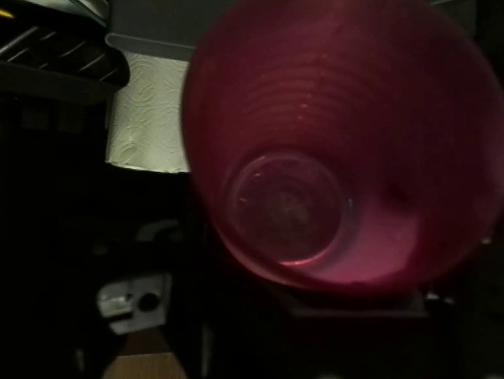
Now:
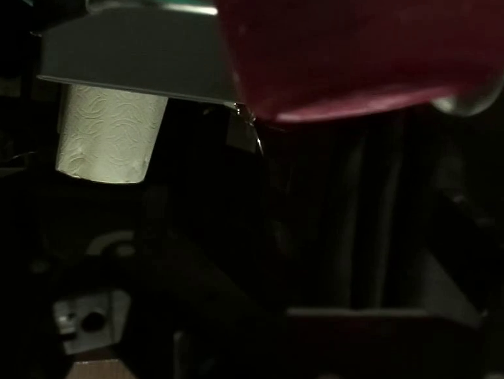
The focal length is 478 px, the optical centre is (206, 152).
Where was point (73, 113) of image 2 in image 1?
[123, 103]
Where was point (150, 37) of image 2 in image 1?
[208, 0]
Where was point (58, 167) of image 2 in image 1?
[108, 159]
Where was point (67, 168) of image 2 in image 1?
[118, 159]
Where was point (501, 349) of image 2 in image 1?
on the gripper
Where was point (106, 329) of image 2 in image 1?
on the gripper
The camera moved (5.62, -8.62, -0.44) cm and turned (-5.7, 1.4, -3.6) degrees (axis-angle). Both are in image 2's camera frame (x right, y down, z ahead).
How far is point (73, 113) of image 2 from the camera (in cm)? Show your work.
Match in image 1: (123, 103)
Lens distortion: small
With the camera's turn undone = (123, 103) rotated by (5.7, -1.4, 3.6) degrees = (114, 48)
Shift in y = 48 - 113 = -65 px
Pixels from centre = 48 - 152 = -104 px
Depth = (focal length * move down - pixels from centre * move ahead) / shift = (478 * (-8.62) - (-104) * (-0.44)) / (-65) = (-4120.36 - 45.76) / (-65) = -4166.12 / (-65) = 64.1 cm
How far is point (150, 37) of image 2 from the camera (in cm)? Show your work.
Match in image 1: (208, 0)
Lens distortion: small
With the camera's turn undone = (208, 0) rotated by (5.7, -1.4, 3.6) degrees = (208, -54)
Shift in y = -54 - 37 = -91 px
Pixels from centre = -54 - 152 = -206 px
Depth = (focal length * move down - pixels from centre * move ahead) / shift = (478 * (-8.62) - (-206) * (-0.44)) / (-91) = (-4120.36 - 90.64) / (-91) = -4211 / (-91) = 46.3 cm
